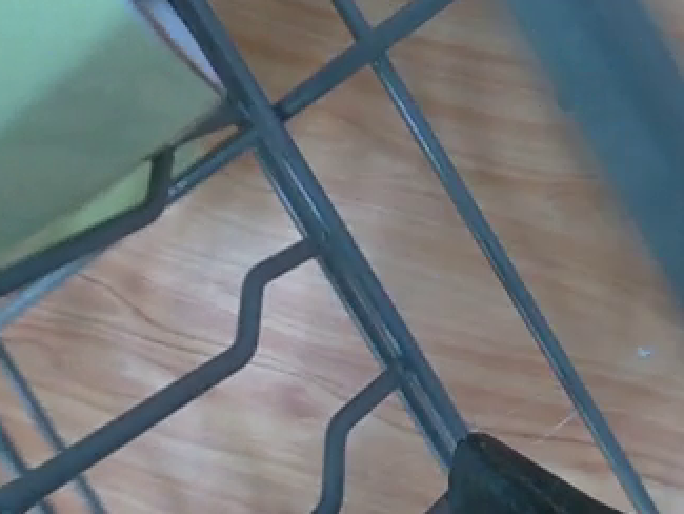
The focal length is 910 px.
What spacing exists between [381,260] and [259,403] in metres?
0.052

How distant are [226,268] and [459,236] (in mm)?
60

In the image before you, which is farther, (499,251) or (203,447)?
(203,447)

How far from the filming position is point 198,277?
23.3 cm

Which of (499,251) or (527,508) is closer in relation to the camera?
(527,508)

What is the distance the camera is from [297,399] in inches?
9.11

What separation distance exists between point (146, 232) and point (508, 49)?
0.100 meters

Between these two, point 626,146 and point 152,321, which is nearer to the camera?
point 626,146

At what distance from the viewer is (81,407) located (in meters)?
0.253

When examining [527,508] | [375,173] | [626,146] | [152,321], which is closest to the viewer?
[527,508]

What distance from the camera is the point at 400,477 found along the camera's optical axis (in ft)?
0.746

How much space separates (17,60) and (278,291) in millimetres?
114

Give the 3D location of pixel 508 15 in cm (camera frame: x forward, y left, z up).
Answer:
(19.5, -3.3, 4.9)

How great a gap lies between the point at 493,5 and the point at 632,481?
0.108 metres

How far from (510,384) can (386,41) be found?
0.083 metres

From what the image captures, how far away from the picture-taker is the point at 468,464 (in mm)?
135

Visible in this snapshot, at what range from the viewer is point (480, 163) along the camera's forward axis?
0.206 metres

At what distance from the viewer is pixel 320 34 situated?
0.692 ft

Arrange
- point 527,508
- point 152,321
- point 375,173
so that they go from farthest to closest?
point 152,321 > point 375,173 > point 527,508

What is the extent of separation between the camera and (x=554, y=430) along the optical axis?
21.3 cm

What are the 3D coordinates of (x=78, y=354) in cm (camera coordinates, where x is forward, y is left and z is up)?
(25.0, 7.5, -2.8)

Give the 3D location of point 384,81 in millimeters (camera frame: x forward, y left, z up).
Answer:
(205, -9, 38)

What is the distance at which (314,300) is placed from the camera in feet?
0.737
